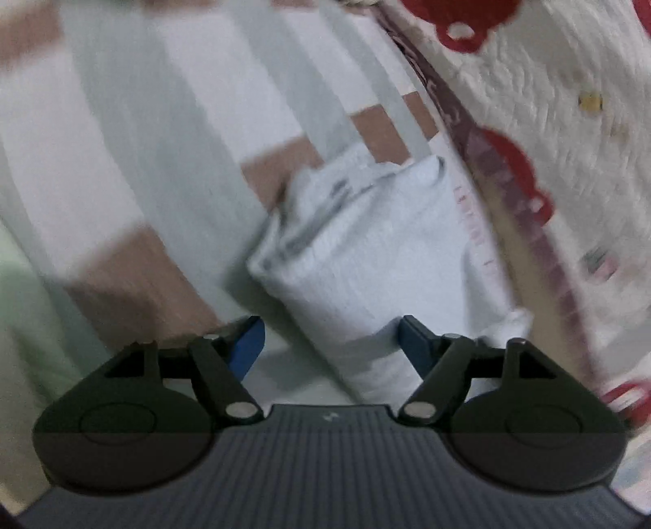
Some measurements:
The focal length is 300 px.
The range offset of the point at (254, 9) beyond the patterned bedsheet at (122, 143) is 8cm.
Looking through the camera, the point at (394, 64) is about 35cm away.
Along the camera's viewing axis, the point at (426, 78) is 42cm out.
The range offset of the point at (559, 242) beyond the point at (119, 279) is 30cm.
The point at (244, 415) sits 6cm from the camera.
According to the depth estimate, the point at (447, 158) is 39cm from the camera.
